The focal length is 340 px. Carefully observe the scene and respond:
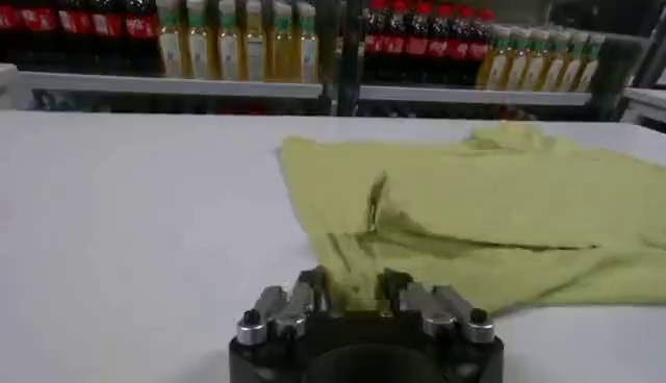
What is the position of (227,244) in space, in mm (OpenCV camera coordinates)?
(-78, 35, 251)

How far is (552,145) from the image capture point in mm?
520

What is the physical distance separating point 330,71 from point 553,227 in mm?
757

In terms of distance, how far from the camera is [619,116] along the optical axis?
1.151 meters

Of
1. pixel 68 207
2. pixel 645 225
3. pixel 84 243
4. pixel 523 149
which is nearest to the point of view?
pixel 84 243

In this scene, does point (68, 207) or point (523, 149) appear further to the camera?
point (523, 149)

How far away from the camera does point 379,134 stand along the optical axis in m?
0.488

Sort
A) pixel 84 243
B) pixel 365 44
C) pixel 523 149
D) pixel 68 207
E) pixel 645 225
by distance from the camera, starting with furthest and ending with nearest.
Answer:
pixel 365 44 → pixel 523 149 → pixel 645 225 → pixel 68 207 → pixel 84 243

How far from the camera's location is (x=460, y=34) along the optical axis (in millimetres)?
1049

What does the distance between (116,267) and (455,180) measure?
1.072 feet

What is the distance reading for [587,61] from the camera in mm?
1179

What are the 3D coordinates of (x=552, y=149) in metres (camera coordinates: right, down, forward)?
(0.325, -0.069, 0.507)

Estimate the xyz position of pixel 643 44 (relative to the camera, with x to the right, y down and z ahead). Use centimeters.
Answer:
(98.0, -48.0, 108.3)

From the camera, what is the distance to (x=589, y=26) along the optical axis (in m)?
1.259

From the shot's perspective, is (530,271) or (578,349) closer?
(578,349)

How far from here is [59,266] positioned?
0.708 feet

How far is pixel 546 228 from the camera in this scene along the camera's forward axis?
31.3cm

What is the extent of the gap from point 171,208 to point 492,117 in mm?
1361

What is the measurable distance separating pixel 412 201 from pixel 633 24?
1.312m

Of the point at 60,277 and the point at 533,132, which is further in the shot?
the point at 533,132

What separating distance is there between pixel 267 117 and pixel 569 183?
40.3cm

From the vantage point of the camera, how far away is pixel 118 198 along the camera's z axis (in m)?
0.288

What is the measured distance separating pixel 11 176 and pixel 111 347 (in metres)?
0.234
